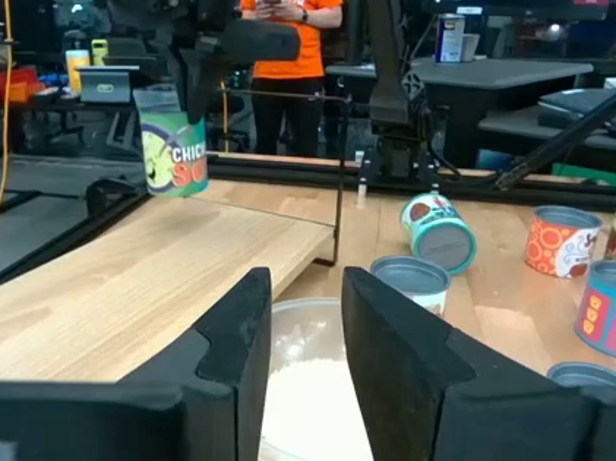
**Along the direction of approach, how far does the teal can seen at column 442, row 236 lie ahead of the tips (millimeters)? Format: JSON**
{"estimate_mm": 343}

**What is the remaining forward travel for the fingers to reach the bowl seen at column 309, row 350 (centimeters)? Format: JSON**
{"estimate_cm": 20.5}

